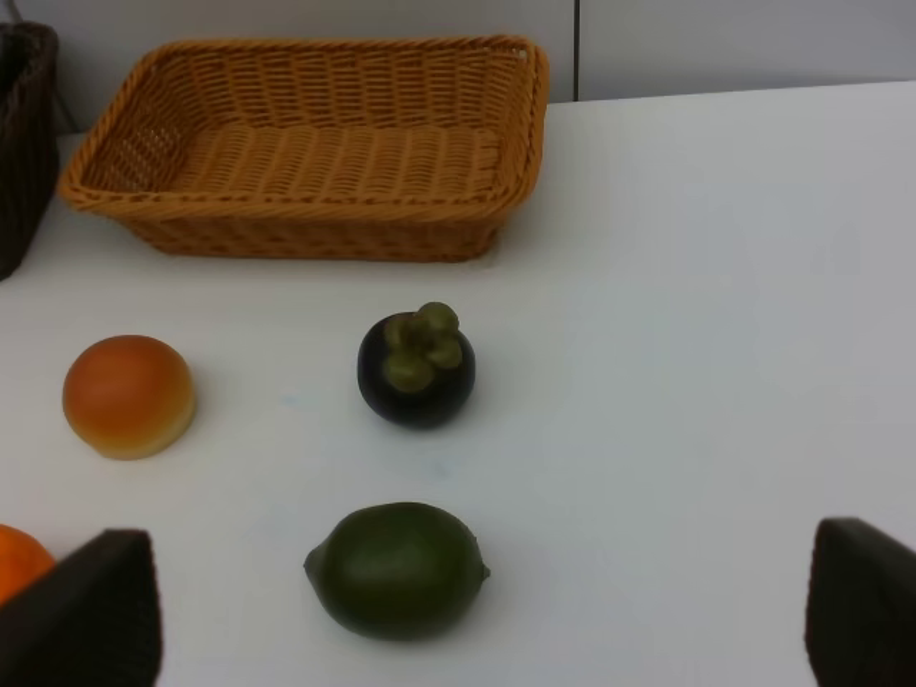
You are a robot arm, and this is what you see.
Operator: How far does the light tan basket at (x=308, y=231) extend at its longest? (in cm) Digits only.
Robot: 29.6
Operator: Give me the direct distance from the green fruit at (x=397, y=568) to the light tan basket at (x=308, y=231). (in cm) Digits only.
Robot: 24.7
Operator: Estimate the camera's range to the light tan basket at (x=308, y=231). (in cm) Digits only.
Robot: 53.5
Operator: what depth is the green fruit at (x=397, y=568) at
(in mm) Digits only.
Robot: 362
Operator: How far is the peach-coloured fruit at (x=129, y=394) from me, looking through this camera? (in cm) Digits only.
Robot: 44.7
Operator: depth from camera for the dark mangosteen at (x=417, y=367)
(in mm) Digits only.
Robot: 435
